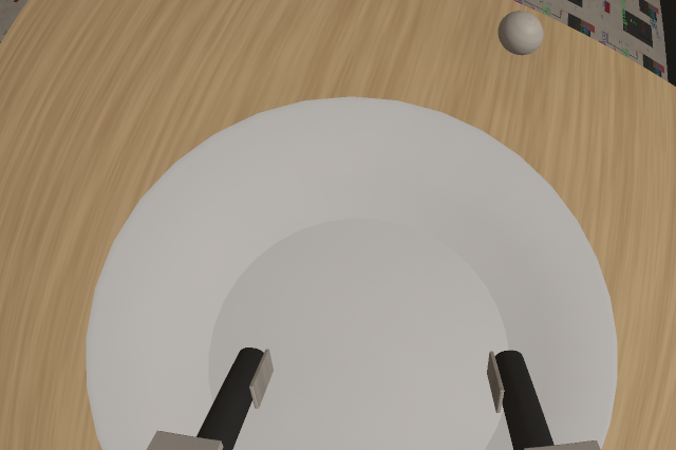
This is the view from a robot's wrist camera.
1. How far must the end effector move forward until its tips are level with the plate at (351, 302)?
Approximately 36 mm.
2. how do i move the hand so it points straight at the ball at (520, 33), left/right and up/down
I'd say 71 mm right and 122 mm up.
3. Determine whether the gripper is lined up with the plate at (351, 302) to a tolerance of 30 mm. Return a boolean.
true
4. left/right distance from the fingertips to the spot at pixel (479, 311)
Just about 43 mm right.
